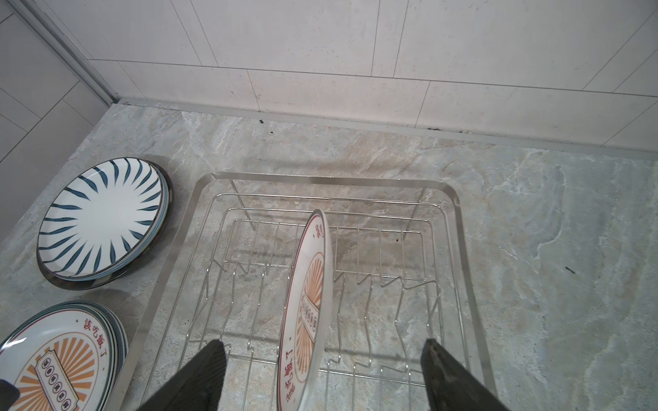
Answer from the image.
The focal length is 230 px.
Q: How far is it from the fingertips to the dish rack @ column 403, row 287?
A: Around 10 in, I'd say.
